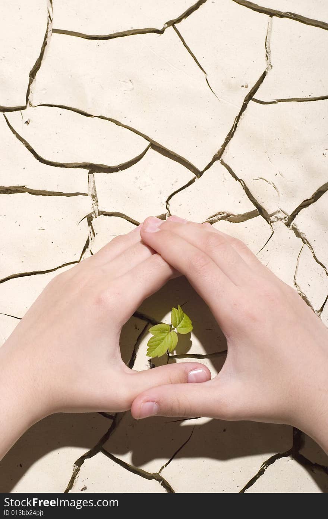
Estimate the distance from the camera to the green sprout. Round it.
~43 centimetres

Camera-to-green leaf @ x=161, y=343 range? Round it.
~43 centimetres

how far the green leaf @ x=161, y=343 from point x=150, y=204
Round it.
~9 centimetres

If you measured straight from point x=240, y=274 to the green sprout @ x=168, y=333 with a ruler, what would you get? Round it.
~6 centimetres

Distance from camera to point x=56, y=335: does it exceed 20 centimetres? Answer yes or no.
yes

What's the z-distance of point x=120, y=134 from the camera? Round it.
~46 centimetres

